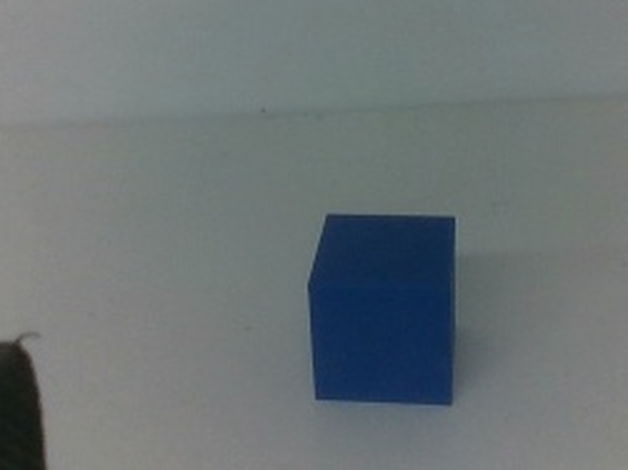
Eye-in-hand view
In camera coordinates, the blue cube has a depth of 41 centimetres.
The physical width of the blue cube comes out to 5 centimetres.
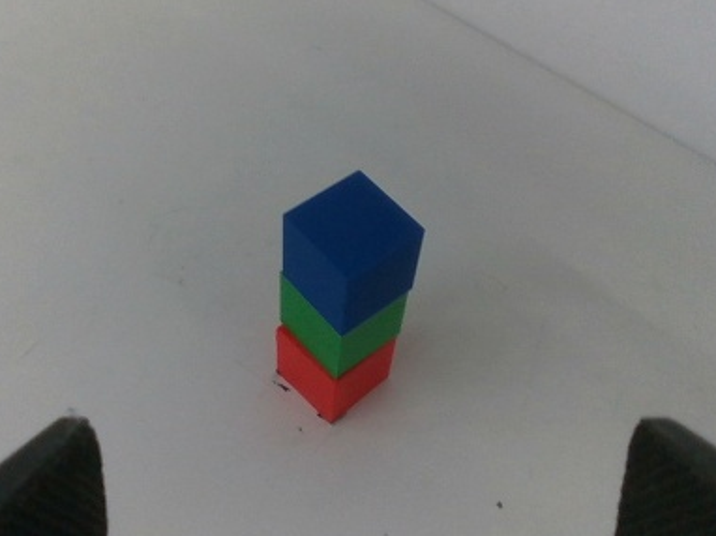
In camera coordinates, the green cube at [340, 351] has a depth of 44 centimetres.
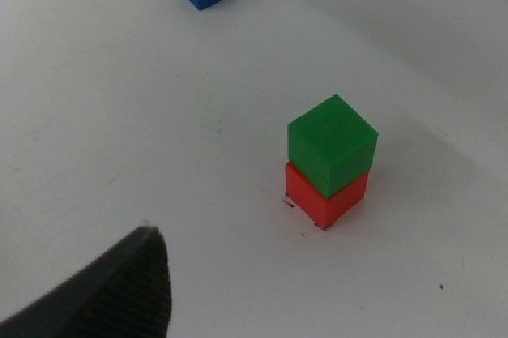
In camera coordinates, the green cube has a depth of 44 centimetres.
